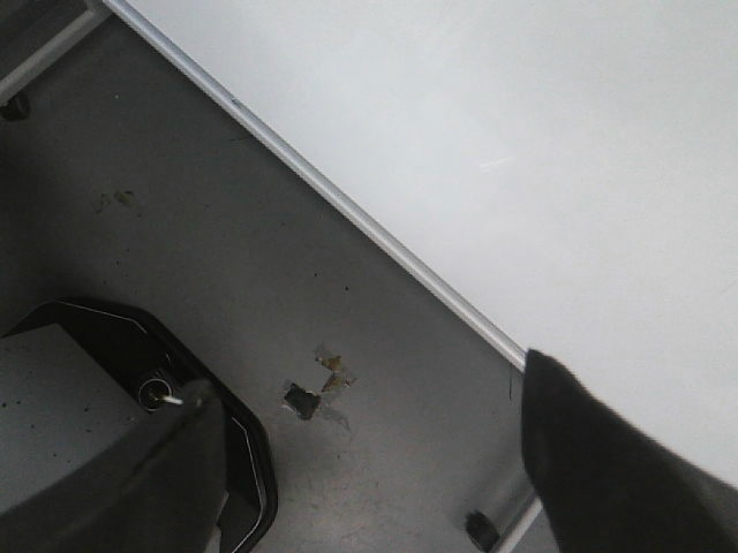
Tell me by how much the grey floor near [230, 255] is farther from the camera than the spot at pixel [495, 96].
76.0 cm

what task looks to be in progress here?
Nothing clear, the gripper isn't visibly holding anything.

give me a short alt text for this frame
Wrist view of a white panel above a worn floor

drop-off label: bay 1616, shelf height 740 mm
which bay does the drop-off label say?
The label says bay 1616.

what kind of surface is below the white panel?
It's a plain grey floor with some scuffs and damaged patches.

